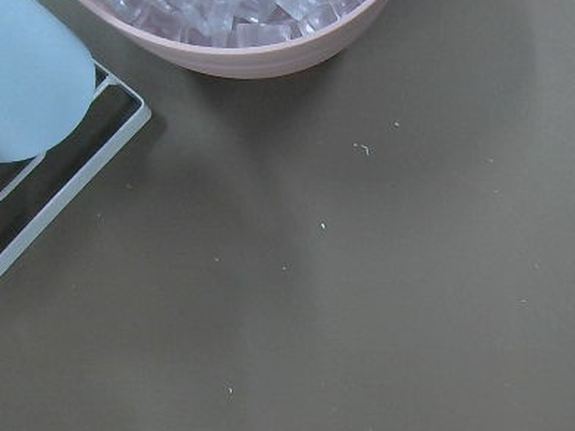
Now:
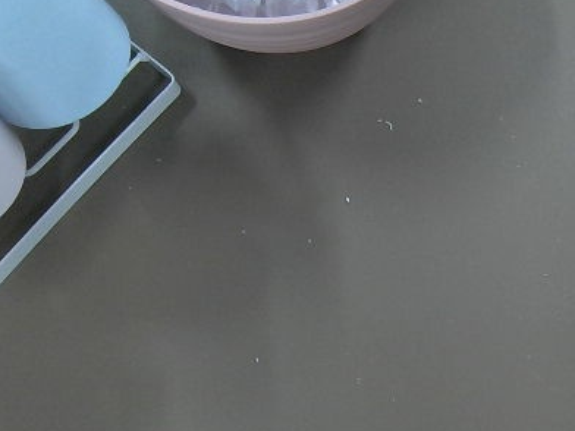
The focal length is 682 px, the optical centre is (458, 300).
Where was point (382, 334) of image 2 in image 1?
[358, 364]
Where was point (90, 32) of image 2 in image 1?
[52, 65]
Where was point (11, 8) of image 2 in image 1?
out of view
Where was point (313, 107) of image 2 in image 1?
[287, 131]
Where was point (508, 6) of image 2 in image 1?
[486, 27]
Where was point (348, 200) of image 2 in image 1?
[323, 225]
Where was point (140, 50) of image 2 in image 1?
[107, 73]
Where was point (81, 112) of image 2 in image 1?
[45, 146]
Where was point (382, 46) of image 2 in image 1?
[357, 68]
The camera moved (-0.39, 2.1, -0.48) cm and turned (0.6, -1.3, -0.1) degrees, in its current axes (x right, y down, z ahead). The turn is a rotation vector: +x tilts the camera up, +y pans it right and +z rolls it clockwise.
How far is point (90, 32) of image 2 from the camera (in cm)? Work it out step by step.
Match in image 1: (52, 65)
Lens distortion: small
Without the rotation = (52, 65) rotated by (-0.6, 1.3, 0.1) degrees = (74, 75)
Shift in y = 75 - 32 = 43 px
Pixels from centre = 75 - 300 = -225 px
Depth = (focal length · move down - pixels from centre · move ahead) / shift = (682 · 2.1 - (-225) · (-0.48)) / 43 = (1432.2 - 108) / 43 = 1324.2 / 43 = 30.8 cm
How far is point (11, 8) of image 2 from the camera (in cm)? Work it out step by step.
Match in image 1: out of view, so can't triangulate
Estimated depth ≈ 27.6 cm
